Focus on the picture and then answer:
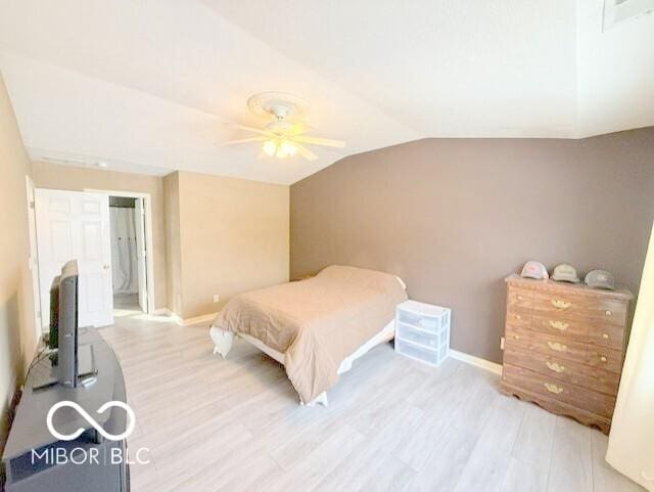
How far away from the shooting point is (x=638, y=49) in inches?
46.4

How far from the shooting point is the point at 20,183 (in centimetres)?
232

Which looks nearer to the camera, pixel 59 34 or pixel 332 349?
pixel 59 34

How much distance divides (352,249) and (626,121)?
288cm

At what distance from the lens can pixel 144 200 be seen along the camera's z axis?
424cm

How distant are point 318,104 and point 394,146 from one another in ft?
5.13

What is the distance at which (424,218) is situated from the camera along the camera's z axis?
3316 millimetres

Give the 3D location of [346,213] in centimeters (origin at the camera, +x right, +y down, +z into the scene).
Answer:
(29, -48, 409)

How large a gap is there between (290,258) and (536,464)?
4061 millimetres

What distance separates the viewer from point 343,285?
355 centimetres

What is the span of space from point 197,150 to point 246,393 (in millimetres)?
2720

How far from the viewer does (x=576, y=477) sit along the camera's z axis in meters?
1.67

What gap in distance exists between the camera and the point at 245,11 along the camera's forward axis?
1.26 meters

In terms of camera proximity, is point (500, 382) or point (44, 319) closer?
point (500, 382)

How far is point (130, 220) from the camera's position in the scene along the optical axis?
5.88 m

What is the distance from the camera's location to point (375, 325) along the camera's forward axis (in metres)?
2.93

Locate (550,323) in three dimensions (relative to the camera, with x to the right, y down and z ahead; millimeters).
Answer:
(1767, 615, 2207)

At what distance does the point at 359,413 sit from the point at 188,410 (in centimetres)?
135

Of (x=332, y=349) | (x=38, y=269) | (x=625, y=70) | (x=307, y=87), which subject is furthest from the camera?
(x=38, y=269)

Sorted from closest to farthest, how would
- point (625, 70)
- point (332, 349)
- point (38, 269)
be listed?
point (625, 70) → point (332, 349) → point (38, 269)

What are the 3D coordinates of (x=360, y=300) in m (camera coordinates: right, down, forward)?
(0.35, 0.58, 2.96)

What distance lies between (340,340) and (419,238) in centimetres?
163

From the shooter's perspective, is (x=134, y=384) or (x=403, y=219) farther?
(x=403, y=219)
